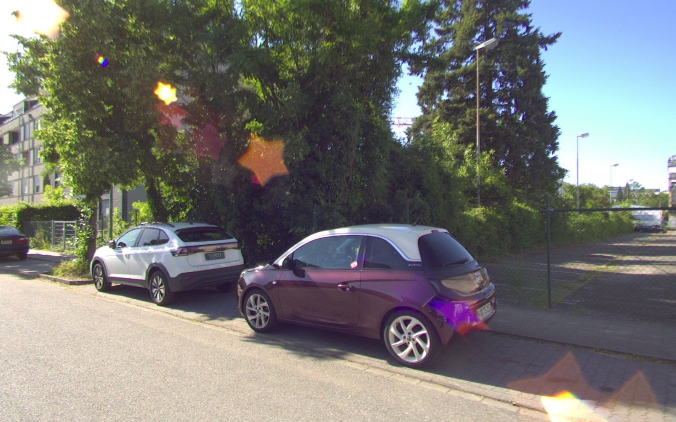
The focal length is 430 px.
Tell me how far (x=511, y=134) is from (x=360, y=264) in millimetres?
26171

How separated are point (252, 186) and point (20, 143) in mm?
46008

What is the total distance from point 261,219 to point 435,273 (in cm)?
851

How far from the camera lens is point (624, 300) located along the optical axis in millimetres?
9495

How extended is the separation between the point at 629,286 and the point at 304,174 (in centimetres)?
910

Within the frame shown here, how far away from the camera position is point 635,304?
9.06 m

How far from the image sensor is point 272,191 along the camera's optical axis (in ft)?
37.0

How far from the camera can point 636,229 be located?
3182 inches

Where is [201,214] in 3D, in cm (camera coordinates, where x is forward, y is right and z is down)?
(1314, -432, 9)

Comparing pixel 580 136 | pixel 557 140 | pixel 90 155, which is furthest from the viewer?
pixel 580 136

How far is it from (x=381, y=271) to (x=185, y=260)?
419 centimetres

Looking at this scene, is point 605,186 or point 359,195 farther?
point 605,186

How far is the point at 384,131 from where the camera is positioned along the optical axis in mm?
13187

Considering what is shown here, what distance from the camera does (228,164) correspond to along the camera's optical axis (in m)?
12.3

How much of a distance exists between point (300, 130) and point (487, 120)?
1905cm

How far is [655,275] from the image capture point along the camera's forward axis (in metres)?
14.8

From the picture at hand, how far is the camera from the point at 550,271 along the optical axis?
7399 millimetres

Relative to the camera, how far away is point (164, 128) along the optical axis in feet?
34.3

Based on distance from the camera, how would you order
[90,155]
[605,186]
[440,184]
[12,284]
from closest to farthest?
[90,155]
[12,284]
[440,184]
[605,186]

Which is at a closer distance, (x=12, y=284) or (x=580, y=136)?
(x=12, y=284)

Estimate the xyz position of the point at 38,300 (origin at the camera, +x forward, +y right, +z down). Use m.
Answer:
(8.69, -6.45, 1.88)

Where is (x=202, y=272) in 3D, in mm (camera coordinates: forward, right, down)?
(7537, -2453, 1078)

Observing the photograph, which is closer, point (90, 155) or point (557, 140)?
point (90, 155)
